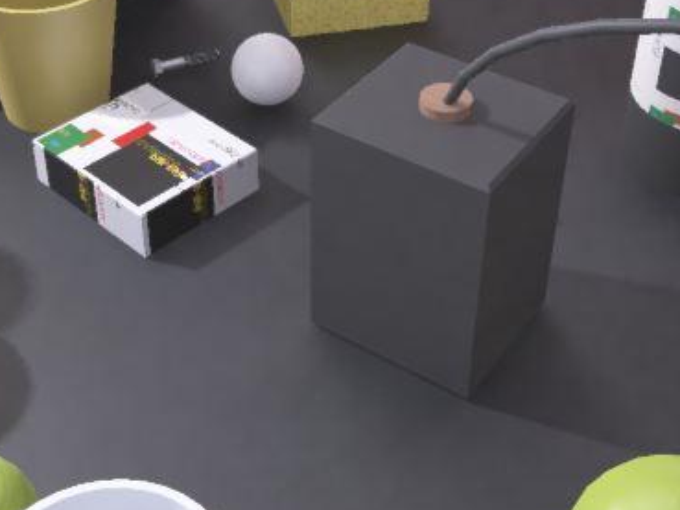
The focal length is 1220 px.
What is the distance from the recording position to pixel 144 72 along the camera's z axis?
0.706 metres

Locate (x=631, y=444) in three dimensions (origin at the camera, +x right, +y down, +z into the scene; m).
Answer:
(0.118, 0.076, 0.504)

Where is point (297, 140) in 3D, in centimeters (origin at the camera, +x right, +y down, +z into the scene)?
(-2.3, -6.2, 65.7)

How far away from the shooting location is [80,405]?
51.4cm

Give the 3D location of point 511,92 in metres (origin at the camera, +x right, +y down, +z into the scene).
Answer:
(0.070, -0.066, 0.493)

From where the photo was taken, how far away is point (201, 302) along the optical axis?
561 millimetres

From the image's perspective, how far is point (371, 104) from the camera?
48.5 centimetres

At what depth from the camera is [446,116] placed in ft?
1.556

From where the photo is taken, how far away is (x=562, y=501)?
48.2cm

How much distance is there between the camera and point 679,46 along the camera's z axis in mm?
577

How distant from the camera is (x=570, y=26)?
0.397 m

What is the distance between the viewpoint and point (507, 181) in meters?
0.457
